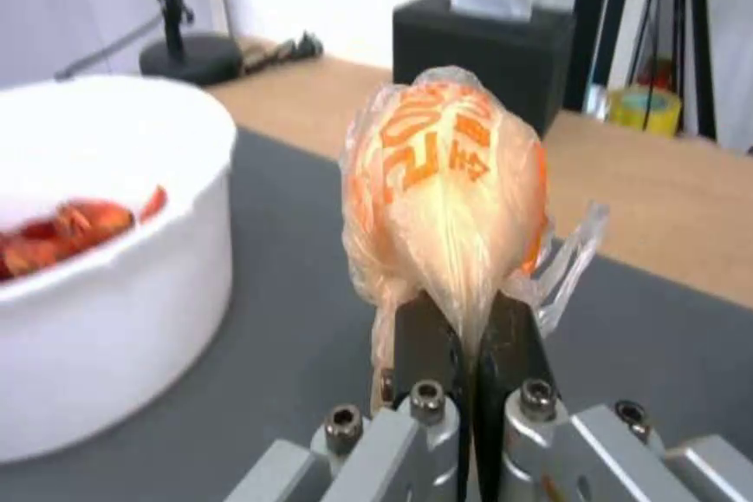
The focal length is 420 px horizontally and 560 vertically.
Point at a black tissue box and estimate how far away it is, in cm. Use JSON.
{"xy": [481, 56], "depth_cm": 48.6}
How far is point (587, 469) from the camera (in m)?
0.07
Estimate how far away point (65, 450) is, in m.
0.22
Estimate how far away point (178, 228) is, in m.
0.22
